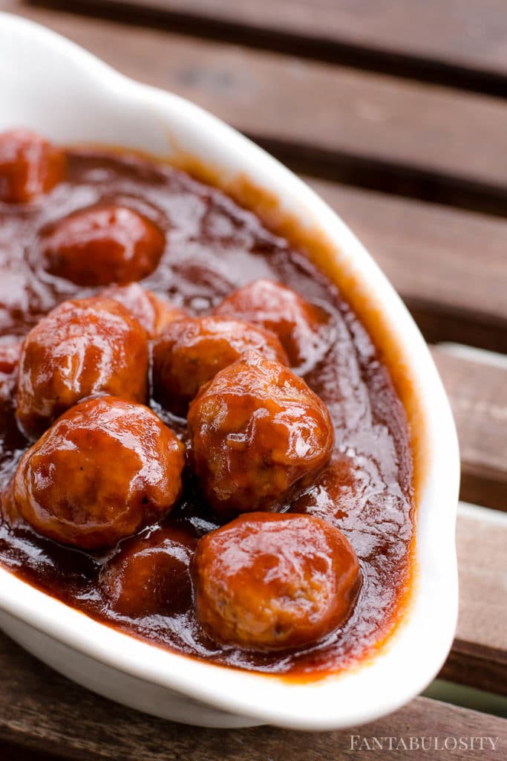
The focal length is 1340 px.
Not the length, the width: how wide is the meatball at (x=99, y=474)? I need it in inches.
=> Probably around 1.2 in.
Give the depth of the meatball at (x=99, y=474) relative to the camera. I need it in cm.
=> Somewhere near 23.8 cm.
